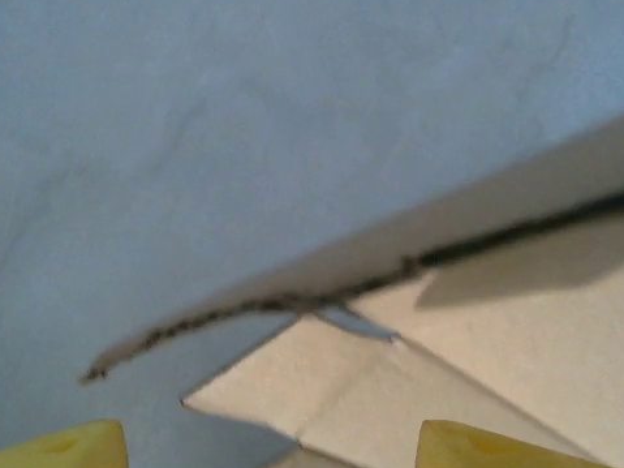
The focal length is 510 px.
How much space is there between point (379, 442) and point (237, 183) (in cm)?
12.2

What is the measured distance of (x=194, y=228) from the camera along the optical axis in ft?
0.666

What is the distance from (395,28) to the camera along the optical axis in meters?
0.283

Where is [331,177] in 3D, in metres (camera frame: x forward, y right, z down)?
(0.241, 0.009, -0.026)

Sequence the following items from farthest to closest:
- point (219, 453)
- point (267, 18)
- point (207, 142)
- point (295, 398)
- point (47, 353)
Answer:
1. point (267, 18)
2. point (207, 142)
3. point (219, 453)
4. point (47, 353)
5. point (295, 398)

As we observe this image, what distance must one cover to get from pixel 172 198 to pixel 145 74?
2.08 inches

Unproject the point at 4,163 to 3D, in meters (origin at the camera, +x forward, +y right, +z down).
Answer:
(0.173, -0.109, -0.025)

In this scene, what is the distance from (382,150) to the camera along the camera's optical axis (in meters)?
0.260

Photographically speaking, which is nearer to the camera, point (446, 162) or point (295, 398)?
point (295, 398)

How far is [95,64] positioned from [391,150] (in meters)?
0.143

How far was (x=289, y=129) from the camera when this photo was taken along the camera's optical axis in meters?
0.235

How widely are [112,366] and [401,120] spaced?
0.184m

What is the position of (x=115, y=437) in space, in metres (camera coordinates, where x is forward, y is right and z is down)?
(0.083, -0.034, 0.035)

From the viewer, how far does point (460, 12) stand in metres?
0.312

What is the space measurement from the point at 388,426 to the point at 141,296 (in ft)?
0.338

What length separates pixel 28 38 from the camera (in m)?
0.187

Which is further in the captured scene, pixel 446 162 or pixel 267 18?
pixel 446 162

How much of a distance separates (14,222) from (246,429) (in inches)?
4.54

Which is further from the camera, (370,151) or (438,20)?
(438,20)

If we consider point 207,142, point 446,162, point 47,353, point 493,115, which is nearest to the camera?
point 47,353

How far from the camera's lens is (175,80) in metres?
0.213

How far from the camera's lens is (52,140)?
183 mm

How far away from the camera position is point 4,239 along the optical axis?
0.552ft
